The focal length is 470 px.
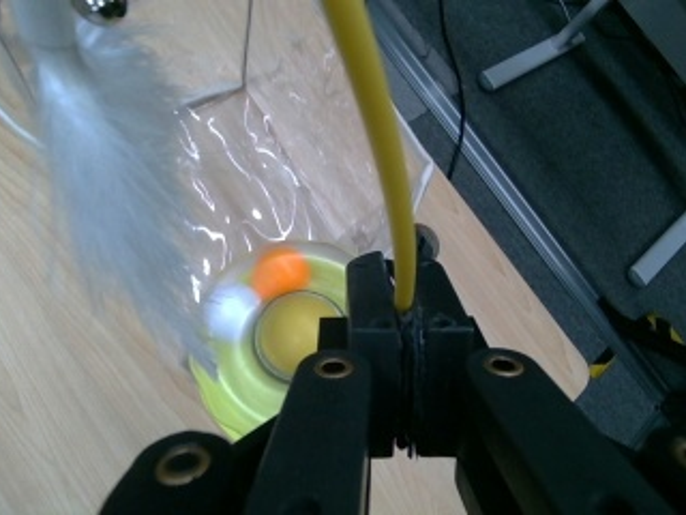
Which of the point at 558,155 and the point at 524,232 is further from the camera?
the point at 558,155

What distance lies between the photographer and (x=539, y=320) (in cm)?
53.8

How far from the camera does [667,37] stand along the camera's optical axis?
1366 millimetres

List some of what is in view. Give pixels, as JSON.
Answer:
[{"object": "feather", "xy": [101, 183]}, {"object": "wire", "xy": [371, 129]}]

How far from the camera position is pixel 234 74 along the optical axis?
20.21 inches

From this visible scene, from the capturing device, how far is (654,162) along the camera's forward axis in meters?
1.586

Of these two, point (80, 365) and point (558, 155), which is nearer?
point (80, 365)

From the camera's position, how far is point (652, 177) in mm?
1566

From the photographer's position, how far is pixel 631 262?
1.447m

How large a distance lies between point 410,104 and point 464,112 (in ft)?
0.562

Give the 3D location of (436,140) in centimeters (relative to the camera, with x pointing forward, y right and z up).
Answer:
(137.8, 27.8, 34.7)

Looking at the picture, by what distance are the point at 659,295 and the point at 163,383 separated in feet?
5.094

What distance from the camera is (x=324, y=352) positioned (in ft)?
0.255

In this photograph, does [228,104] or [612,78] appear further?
[612,78]

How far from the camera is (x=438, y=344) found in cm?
8.2

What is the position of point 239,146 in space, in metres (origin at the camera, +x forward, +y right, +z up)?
(0.493, -0.109, 0.116)

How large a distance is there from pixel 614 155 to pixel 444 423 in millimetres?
1756

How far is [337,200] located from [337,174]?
0.031 meters
